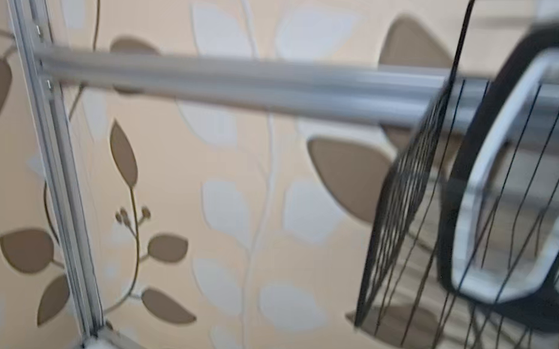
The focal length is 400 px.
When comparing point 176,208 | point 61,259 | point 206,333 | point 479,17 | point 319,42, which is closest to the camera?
point 479,17

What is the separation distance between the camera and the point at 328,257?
41.3cm

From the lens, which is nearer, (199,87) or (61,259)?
(199,87)

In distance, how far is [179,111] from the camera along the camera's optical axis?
441 mm

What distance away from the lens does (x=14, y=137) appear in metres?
0.500

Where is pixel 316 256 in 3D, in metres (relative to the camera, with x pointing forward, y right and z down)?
(0.419, 0.035, 0.079)

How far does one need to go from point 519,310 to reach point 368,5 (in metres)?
0.220

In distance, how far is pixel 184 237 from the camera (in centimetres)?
49.3

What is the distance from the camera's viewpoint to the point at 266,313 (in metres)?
0.468

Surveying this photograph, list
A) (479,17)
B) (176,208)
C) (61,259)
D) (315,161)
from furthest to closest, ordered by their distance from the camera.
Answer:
1. (61,259)
2. (176,208)
3. (315,161)
4. (479,17)

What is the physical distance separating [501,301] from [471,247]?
1.14 inches

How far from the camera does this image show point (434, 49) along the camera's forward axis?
1.084 feet

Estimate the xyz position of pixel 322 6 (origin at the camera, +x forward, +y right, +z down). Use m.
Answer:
(0.354, 0.028, -0.121)

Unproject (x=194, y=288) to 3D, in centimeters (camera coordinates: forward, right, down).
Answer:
(51.3, -11.2, 14.1)

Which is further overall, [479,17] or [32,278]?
[32,278]

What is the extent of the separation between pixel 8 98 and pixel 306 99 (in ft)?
1.298

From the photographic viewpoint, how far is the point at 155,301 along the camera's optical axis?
1.832 feet

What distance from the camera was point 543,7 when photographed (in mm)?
302

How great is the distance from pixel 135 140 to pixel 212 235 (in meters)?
0.146

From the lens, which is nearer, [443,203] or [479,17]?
[443,203]

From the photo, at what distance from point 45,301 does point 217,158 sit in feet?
1.332

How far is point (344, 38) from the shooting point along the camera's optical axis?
35.3cm

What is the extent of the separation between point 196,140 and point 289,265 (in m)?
0.161
